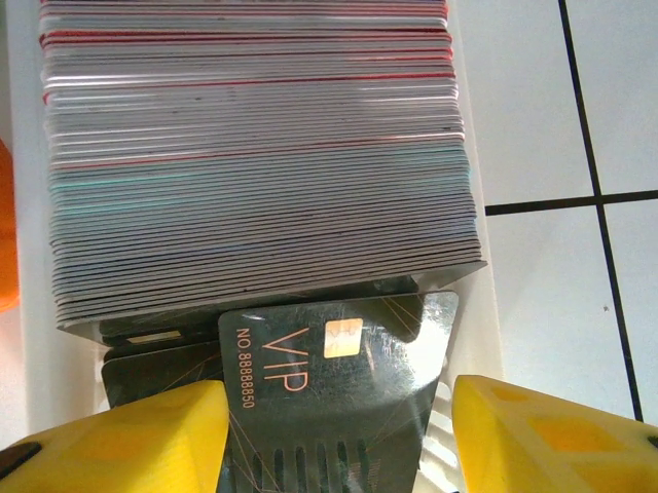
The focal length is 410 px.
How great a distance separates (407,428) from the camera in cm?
10.1

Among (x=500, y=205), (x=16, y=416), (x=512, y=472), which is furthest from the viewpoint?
(x=500, y=205)

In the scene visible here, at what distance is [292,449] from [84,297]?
57 mm

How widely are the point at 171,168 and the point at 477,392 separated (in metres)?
0.073

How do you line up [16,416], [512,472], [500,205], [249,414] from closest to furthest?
1. [512,472]
2. [249,414]
3. [16,416]
4. [500,205]

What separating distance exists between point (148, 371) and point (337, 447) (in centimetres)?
4.9

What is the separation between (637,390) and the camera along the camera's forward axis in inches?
6.47

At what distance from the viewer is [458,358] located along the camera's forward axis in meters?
0.147

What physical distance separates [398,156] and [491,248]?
3.37 inches

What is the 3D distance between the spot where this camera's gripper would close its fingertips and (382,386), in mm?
11

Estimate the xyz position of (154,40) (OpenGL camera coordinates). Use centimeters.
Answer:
(-3.3, 4.0, -7.7)

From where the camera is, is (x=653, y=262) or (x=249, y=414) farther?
(x=653, y=262)

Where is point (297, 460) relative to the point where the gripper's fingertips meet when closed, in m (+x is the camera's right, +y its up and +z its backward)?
(-0.009, -0.016, -0.003)

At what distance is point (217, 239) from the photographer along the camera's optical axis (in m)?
0.076

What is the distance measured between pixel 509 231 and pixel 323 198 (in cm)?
10.4

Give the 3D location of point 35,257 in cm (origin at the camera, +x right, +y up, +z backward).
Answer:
(-5.9, -0.1, -8.1)

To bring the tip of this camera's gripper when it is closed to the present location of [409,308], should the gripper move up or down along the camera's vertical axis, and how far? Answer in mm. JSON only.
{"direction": "up", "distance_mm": 21}

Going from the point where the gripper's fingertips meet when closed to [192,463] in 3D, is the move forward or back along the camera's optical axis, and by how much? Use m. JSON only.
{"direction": "back", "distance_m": 0.019}

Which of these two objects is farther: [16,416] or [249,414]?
[16,416]

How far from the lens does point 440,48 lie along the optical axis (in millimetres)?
92

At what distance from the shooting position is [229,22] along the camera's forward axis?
0.265 feet

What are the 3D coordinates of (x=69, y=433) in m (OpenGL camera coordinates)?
(-0.044, -0.031, -0.068)

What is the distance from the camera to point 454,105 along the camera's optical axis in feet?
0.300

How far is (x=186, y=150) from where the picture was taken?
76 millimetres

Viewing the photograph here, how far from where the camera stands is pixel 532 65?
0.553 ft

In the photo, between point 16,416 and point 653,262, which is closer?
point 16,416

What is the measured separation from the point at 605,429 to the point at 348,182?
0.062 meters
